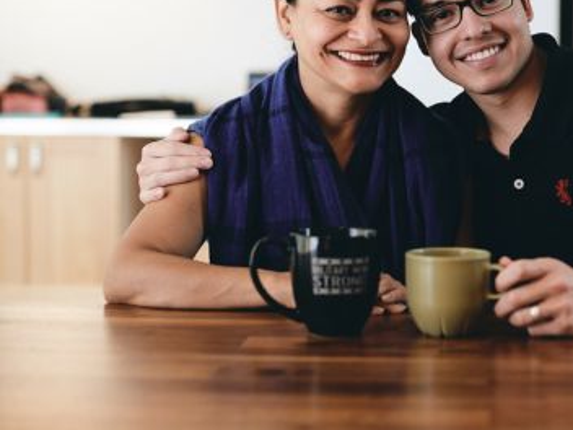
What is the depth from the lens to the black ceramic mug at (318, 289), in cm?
105.5
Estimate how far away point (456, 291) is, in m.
1.063
